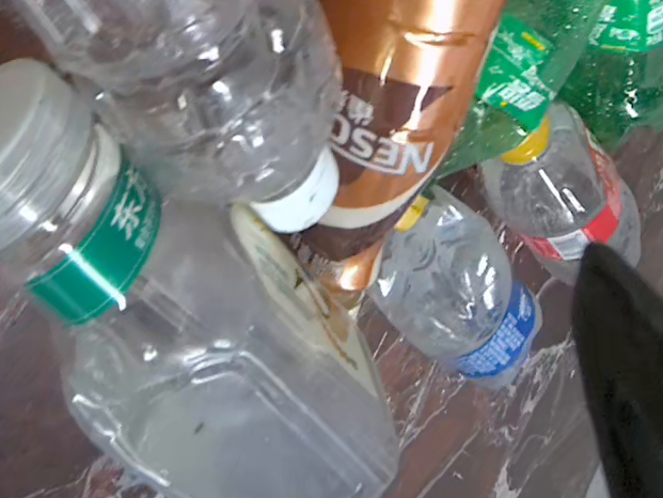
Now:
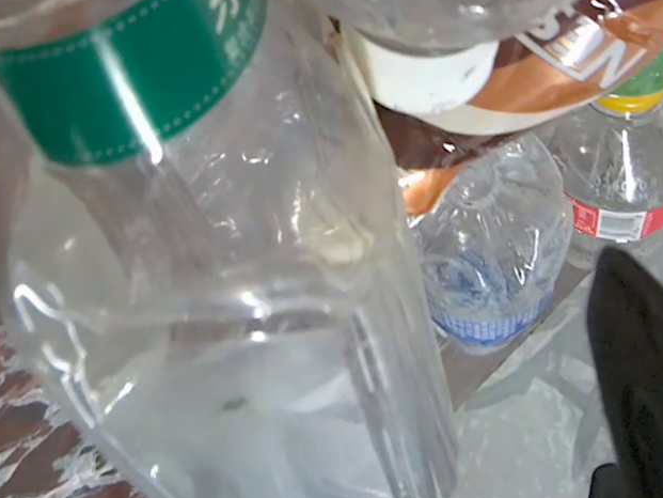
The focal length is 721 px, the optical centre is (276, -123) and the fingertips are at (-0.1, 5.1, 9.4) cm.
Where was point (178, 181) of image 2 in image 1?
[136, 310]
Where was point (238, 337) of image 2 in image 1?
[186, 384]
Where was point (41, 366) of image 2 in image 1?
[100, 438]
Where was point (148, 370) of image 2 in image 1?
[151, 421]
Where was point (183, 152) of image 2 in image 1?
[132, 297]
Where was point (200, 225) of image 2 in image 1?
[150, 331]
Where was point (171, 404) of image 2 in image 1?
[166, 435]
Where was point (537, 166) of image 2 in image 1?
[464, 222]
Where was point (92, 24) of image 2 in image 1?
[70, 251]
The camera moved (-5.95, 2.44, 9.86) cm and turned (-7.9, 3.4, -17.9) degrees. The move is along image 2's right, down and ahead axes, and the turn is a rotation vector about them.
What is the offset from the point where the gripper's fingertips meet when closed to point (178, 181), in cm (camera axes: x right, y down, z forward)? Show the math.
In image 1: (136, 310)
Lens distortion: small
With the camera's turn undone = (136, 310) rotated by (7.9, -3.4, 17.9) degrees = (-4, 126)
Parallax in x = -4 − 178 = -182 px
Pixels from centre = -4 − 276 = -280 px
Depth = (focal length × move right − pixels from centre × move ahead) / parallax = (721 × (-5.95) − (-280) × 9.86) / (-182) = (-4289.95 − (-2760.8)) / (-182) = -1529.15 / (-182) = 8.4 cm
Right of the camera ≈ -1.1 cm
Down from the camera ≈ 3.3 cm
Offset = (right, down, depth) − fingertips = (-1.1, 3.3, 8.4) − (-0.1, 5.1, 9.4) = (-1.0, -1.8, -1.0) cm
Would closing now pinch that exact spot? no
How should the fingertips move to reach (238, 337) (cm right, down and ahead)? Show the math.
In image 1: (186, 384)
Lens distortion: small
With the camera's turn undone = (186, 384) rotated by (7.9, -3.4, 17.9) degrees = (24, 202)
Parallax in x = 24 − 238 = -214 px
Pixels from centre = 24 − 276 = -252 px
Depth = (focal length × move right − pixels from centre × move ahead) / parallax = (721 × (-5.95) − (-252) × 9.86) / (-214) = (-4289.95 − (-2484.72)) / (-214) = -1805.23 / (-214) = 8.4 cm
Right of the camera ≈ -0.4 cm
Down from the camera ≈ 5.0 cm
Offset = (right, down, depth) − fingertips = (-0.4, 5.0, 8.4) − (-0.1, 5.1, 9.4) = (-0.3, -0.1, -1.0) cm
Would closing now pinch that exact spot? yes
